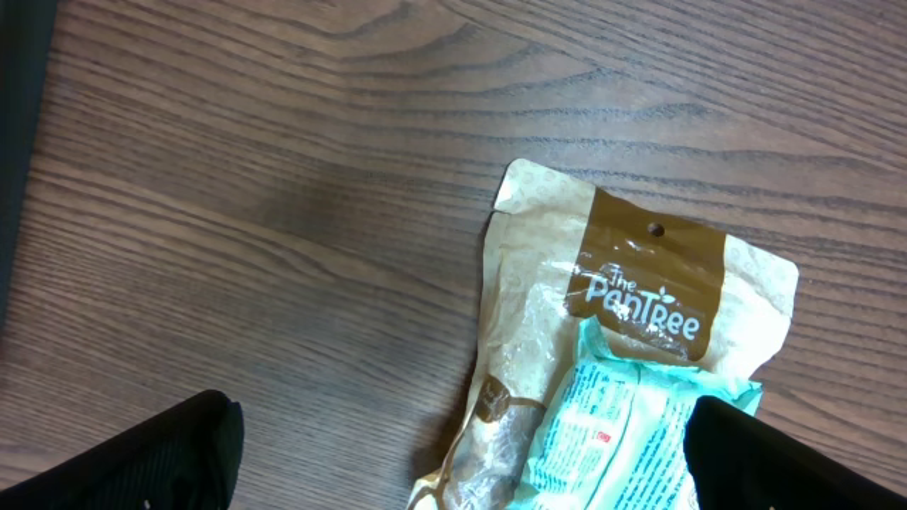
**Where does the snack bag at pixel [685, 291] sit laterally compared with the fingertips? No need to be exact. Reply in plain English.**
The lateral move that lines the hand up with the snack bag at pixel [685, 291] is 4 inches right.

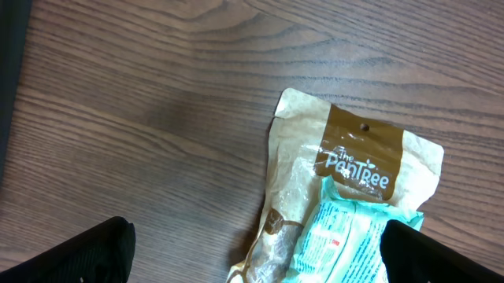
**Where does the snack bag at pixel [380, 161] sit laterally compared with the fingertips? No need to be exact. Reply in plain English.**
The lateral move that lines the hand up with the snack bag at pixel [380, 161] is 4 inches right.

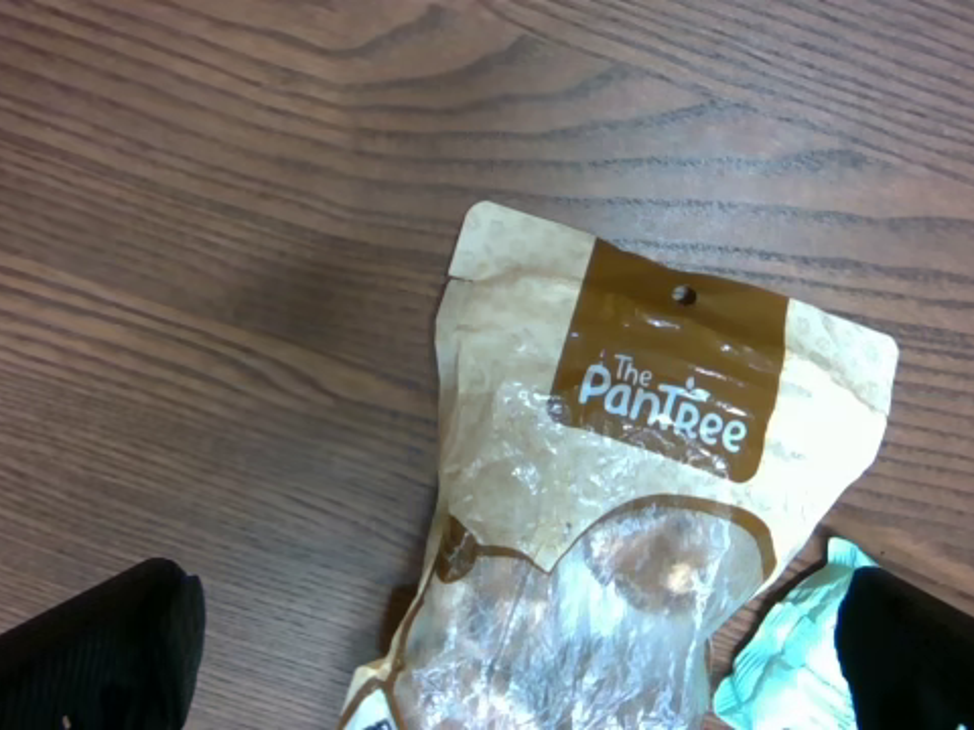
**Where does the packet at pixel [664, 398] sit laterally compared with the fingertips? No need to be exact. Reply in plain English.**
The lateral move that lines the hand up with the packet at pixel [664, 398] is 2 inches right.

